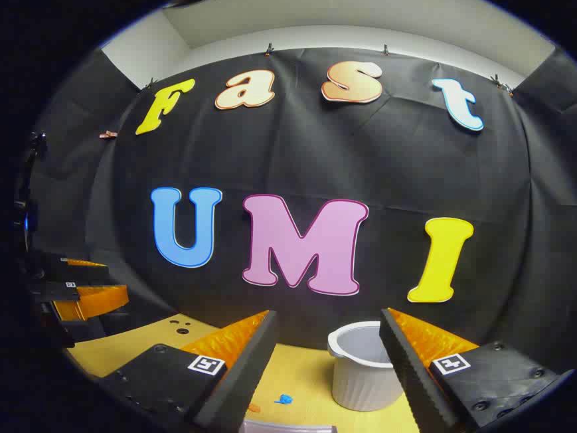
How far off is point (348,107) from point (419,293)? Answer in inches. approximately 23.7 in
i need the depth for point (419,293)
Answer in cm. approximately 44.7 cm
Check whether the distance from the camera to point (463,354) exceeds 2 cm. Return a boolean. true
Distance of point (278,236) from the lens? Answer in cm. approximately 55.8 cm
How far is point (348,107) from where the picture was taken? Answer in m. approximately 0.486 m
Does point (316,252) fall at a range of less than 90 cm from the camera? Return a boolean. true
